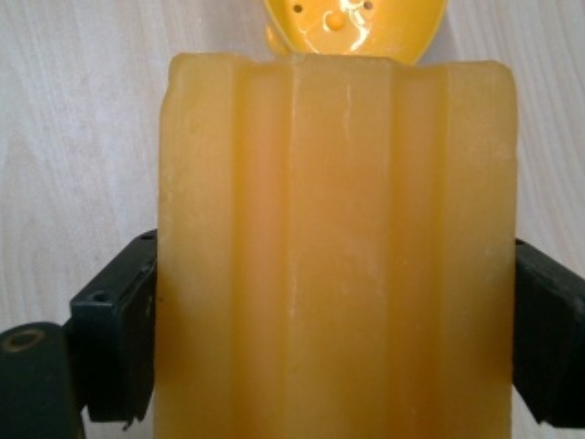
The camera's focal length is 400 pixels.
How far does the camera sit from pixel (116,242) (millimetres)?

~182 millimetres.

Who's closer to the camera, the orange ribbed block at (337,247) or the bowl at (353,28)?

The orange ribbed block.

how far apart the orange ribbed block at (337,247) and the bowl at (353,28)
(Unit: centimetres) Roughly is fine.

~15 centimetres.

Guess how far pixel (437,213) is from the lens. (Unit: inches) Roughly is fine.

~3 inches.

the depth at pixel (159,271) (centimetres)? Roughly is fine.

~8 centimetres.

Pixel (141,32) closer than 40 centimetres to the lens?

Yes.

